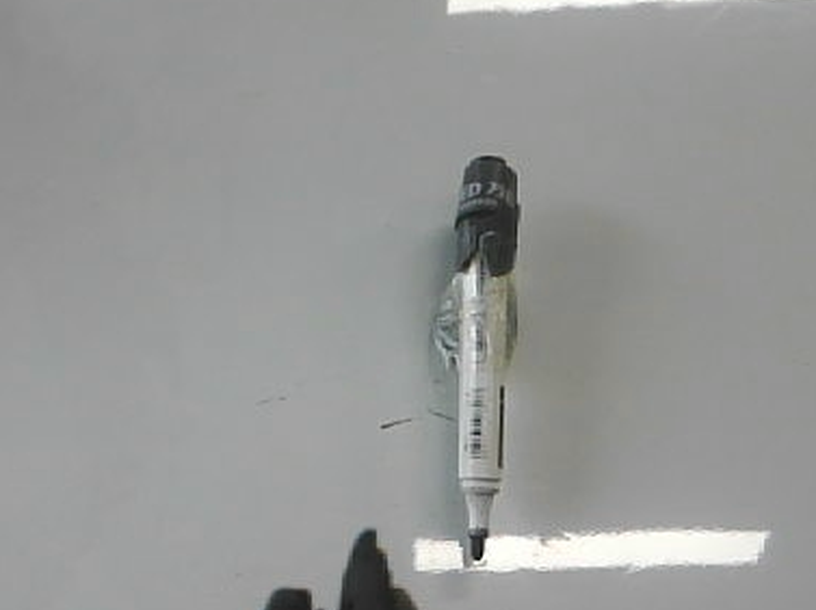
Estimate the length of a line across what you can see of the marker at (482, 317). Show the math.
True size ≈ 13.8 cm
Edge pixels: (478, 561), (486, 156)
Apparent size = √((486 − 478)² + (561 − 156)²) = 405 px
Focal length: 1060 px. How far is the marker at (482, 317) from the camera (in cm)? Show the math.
Depth = focal length × true size ÷ apparent size = 1060 × 13.8 ÷ 405 = 36.1 cm
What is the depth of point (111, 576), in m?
0.367
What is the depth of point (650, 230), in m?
0.392
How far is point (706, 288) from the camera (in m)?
0.388
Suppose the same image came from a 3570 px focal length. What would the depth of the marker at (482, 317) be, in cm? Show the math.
Depth = focal length × true size ÷ apparent size = 3570 × 13.8 ÷ 405 = 121.6 cm
